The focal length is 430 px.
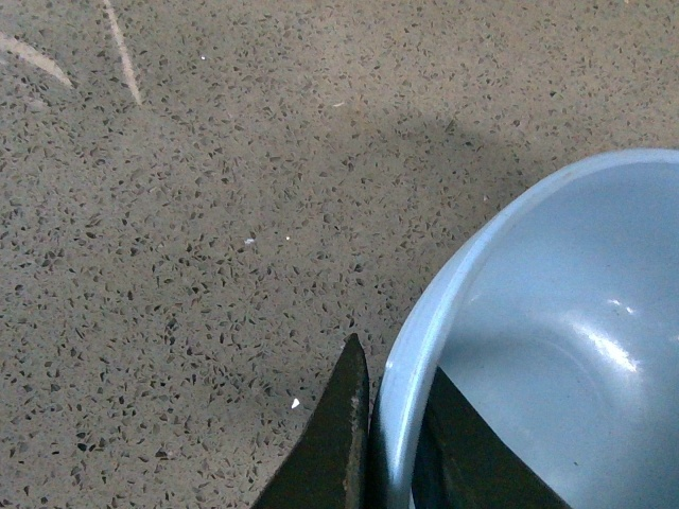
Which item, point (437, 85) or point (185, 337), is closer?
point (185, 337)

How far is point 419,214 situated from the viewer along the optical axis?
0.526 ft

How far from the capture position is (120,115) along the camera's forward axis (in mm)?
154

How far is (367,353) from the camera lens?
0.143m

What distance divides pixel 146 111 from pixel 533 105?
0.160 meters

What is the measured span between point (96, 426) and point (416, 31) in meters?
0.196

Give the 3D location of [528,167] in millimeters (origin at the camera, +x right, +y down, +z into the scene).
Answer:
(79, -39, 174)

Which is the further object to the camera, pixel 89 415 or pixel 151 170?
pixel 151 170

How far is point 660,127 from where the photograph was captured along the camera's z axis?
0.636 ft

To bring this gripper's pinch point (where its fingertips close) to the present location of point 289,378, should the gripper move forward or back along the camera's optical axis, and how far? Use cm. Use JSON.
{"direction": "forward", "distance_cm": 3.6}

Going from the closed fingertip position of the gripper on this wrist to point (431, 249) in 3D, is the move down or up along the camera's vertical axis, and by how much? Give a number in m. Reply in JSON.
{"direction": "up", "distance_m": 0.026}

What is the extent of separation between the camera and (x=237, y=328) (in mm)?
139

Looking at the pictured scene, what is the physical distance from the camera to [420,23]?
0.620 feet

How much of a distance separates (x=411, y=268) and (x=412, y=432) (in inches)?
3.55

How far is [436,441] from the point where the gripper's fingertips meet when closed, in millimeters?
34

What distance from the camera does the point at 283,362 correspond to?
5.45 inches

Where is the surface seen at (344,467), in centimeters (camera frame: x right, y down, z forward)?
(0.1, 3.0, 6.0)

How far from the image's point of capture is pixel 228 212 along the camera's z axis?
0.491 feet

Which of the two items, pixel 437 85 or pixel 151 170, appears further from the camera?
pixel 437 85

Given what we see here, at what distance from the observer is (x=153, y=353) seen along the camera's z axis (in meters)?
0.133

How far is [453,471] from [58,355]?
121 mm

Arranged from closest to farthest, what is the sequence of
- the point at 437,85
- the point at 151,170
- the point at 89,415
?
the point at 89,415, the point at 151,170, the point at 437,85

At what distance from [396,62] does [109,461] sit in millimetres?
180

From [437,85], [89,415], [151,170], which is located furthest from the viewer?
[437,85]

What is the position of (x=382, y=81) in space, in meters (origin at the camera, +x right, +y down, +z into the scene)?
(0.018, -0.075, 0.176)

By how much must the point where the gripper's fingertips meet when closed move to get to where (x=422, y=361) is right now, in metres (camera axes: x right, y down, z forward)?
(0.005, -0.005, -0.032)

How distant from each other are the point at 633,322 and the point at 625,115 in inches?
4.50
